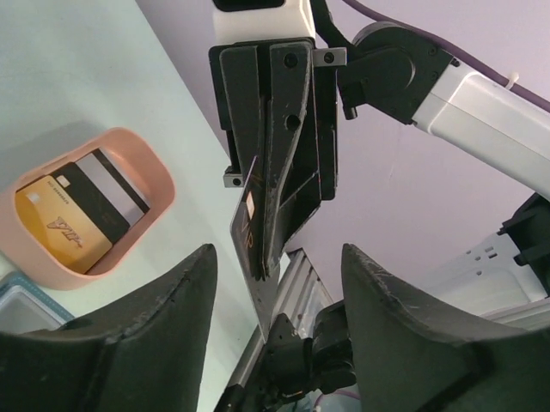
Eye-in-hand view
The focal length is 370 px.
Question: Which one is farther, camera-wise: point column 54, row 81 or point column 286, row 209?
Answer: point column 54, row 81

Question: Which one is closer up, point column 61, row 330 or point column 143, row 251?
Answer: point column 61, row 330

Question: Tell me the distance between the camera and point column 98, row 232. Give it in millimetres.
Answer: 352

Question: Now find how far point column 286, row 209 is from point column 98, row 232. Give it in millimetres.
Answer: 228

Question: Which one is less deep in the scene, point column 326, row 359 or point column 398, row 106?
Answer: point column 398, row 106

Question: Can you measure point column 143, row 251 to point column 398, row 106? Give it in millimetres.
Answer: 297

